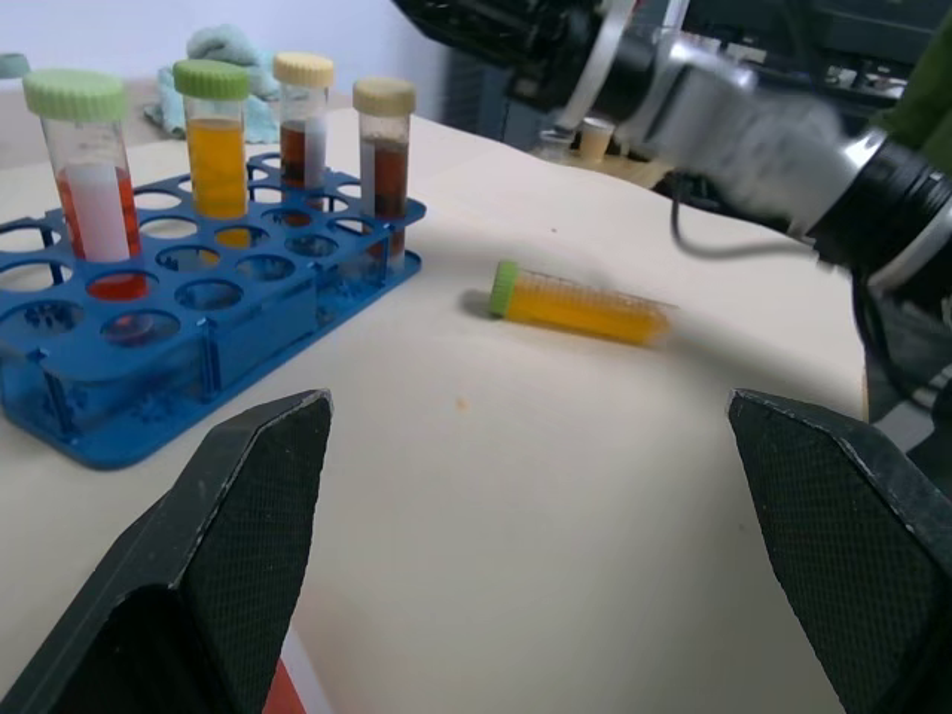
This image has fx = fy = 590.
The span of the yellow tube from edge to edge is 2.8 centimeters.
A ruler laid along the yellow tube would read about 11.0 centimeters.
